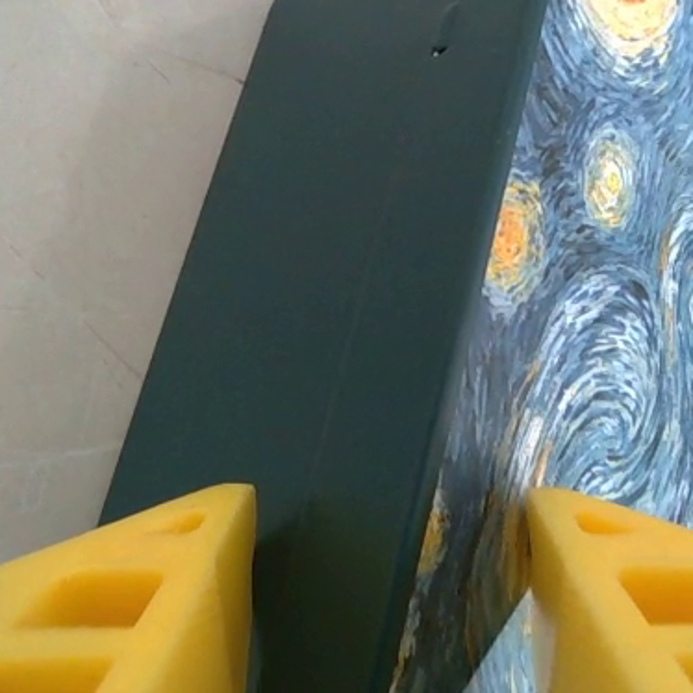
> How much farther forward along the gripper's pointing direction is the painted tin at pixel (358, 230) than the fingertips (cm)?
Around 2.6 cm forward.
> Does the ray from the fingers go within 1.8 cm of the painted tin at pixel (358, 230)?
no
